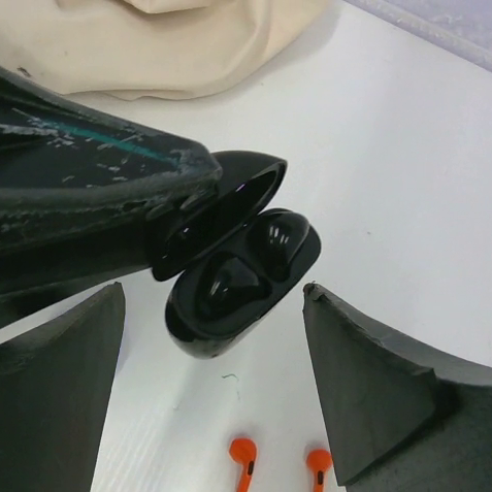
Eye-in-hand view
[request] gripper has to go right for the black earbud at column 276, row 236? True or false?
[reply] True.
